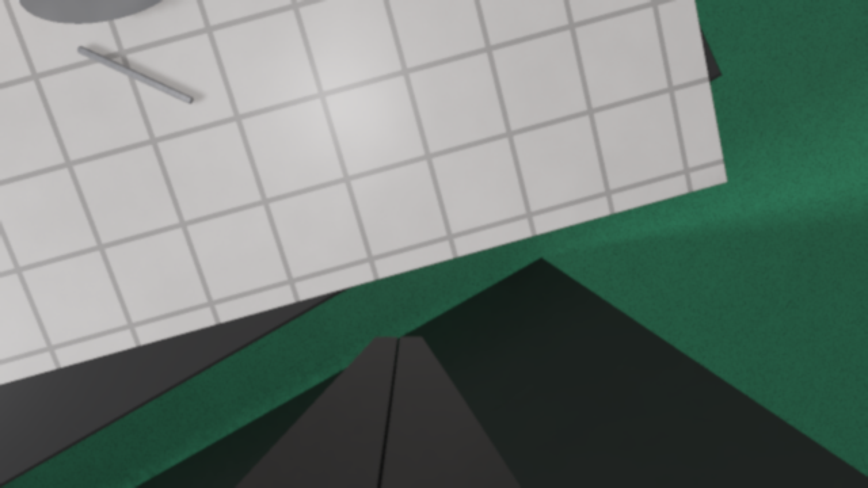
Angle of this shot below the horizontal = 81 deg
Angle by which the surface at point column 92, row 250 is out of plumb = 90 deg
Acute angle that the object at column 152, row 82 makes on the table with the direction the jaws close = 24 deg
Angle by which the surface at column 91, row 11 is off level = 90 deg
